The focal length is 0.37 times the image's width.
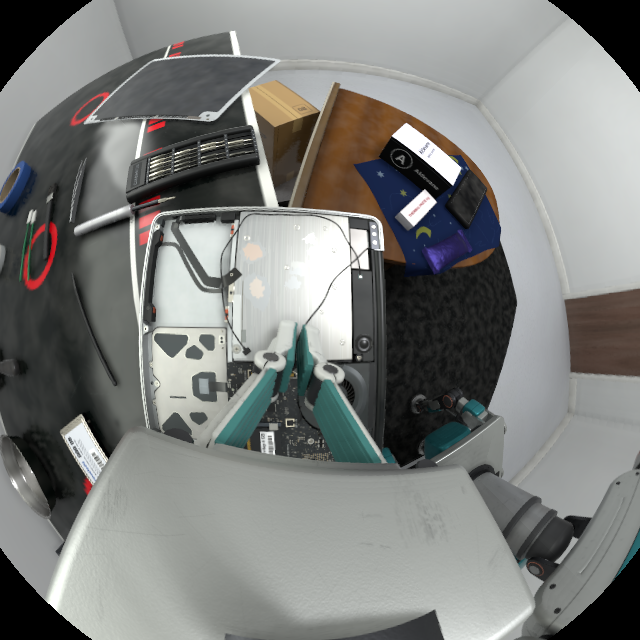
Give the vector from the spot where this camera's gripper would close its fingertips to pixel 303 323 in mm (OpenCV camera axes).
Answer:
(3, -16, 27)

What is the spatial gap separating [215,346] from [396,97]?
216.5cm

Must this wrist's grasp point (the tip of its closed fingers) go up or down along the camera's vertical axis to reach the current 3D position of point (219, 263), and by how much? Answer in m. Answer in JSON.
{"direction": "up", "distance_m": 0.070}

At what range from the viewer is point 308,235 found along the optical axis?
0.665 feet

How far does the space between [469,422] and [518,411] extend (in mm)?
1121

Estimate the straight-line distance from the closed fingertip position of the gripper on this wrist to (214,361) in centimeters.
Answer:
7.8

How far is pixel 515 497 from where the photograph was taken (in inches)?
12.19

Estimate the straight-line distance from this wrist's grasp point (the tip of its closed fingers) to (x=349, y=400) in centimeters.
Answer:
7.5

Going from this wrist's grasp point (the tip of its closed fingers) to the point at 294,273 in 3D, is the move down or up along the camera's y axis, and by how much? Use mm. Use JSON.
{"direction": "up", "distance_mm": 59}

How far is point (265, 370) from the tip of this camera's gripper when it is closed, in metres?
0.06

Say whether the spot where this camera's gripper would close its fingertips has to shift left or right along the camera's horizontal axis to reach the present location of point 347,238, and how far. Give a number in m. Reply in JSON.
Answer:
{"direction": "right", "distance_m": 0.043}

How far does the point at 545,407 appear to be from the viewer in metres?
1.32

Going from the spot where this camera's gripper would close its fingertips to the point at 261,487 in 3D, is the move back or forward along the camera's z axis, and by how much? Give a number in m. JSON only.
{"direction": "back", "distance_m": 0.132}

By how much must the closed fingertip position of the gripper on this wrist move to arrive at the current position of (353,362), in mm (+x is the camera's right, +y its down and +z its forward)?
(48, 20, 41)

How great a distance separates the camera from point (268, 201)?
0.22 m

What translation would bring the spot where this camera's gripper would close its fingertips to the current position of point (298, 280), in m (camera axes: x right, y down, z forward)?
(-0.001, -0.053, 0.028)

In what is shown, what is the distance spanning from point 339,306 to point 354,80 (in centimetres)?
209.7

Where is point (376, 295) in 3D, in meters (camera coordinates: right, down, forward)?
(0.052, -0.023, 0.214)

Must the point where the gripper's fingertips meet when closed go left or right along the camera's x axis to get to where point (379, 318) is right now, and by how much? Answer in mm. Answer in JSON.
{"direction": "right", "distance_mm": 71}

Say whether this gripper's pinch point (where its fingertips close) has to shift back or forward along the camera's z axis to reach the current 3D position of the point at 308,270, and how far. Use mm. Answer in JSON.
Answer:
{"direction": "forward", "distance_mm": 30}
